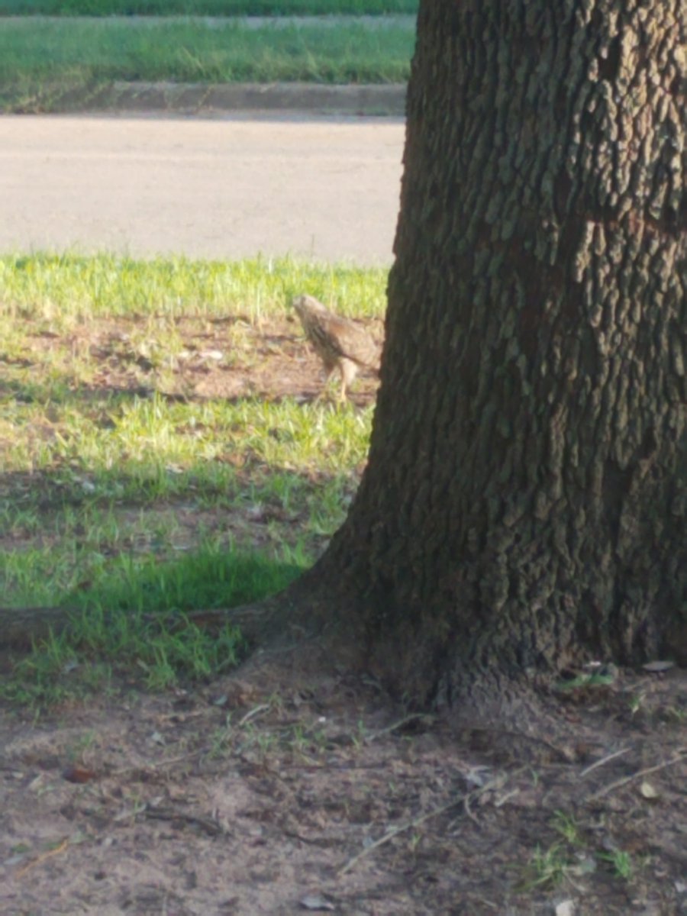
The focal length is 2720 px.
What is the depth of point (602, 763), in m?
6.488
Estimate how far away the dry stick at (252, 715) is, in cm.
711.3
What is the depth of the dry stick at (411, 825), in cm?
631.4
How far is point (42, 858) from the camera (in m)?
6.213
